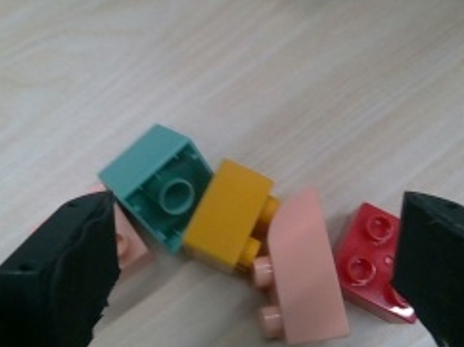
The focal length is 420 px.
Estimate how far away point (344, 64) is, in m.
0.18
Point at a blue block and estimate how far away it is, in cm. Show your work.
Location: (156, 177)
Endpoints: (134, 216), (199, 151)
Size in pixels = √((199 - 134)² + (216 - 151)²) = 92 px
Real size ≈ 3.2 cm
Depth = focal length × real size / size in pixels = 420 × 3.2 / 92 = 14.6 cm
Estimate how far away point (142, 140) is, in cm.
16.0
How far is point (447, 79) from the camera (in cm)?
18.1
